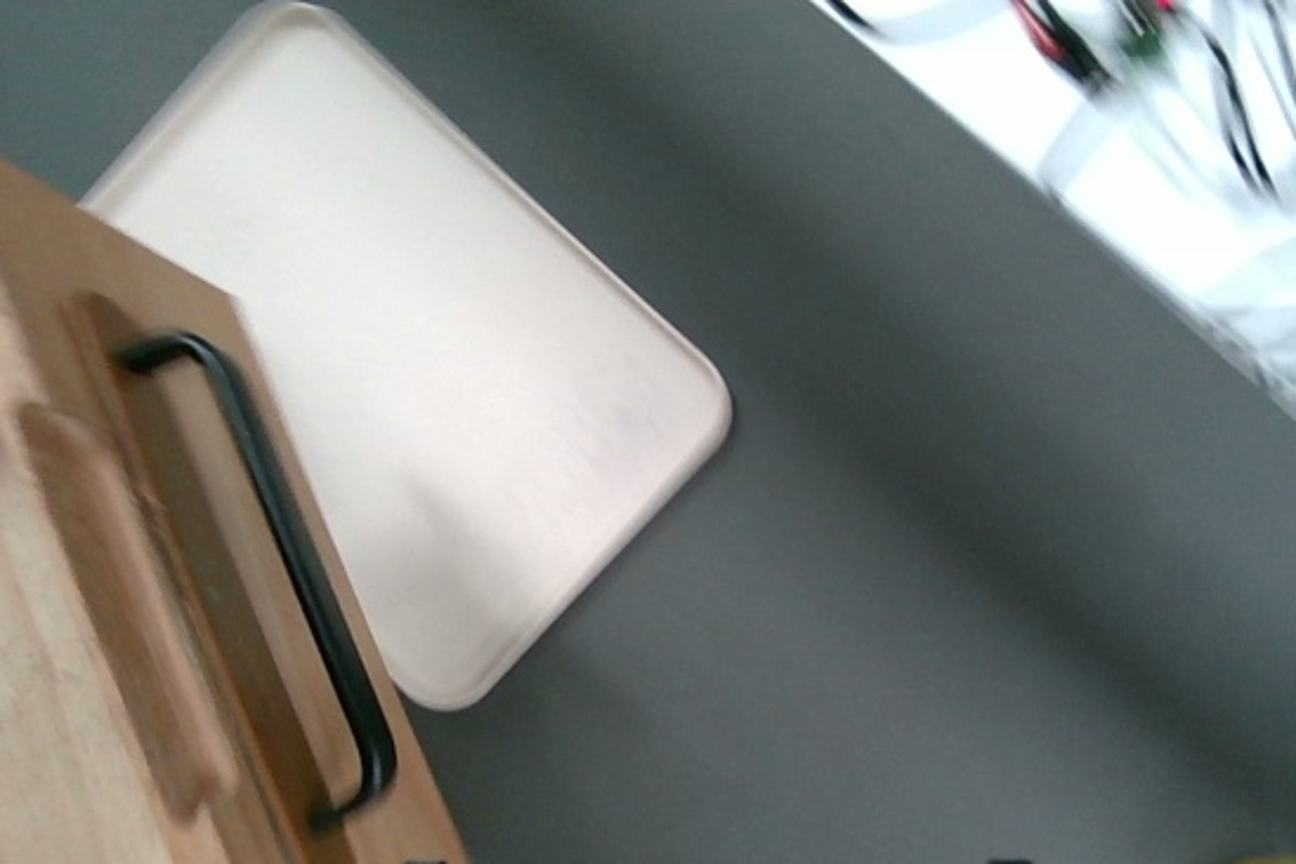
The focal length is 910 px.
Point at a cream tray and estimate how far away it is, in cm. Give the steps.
Pixel: (449, 400)
Endpoints: (137, 136), (604, 570)
Span in the image = √((604 − 137)² + (570 − 136)²) = 638 px
Real span ≈ 40.1 cm
Distance from the camera = focal length × real span ÷ span in the image = 910 × 40.1 ÷ 638 = 57.2 cm
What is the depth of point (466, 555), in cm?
56.1
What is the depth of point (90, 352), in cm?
24.3
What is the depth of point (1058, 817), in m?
0.557
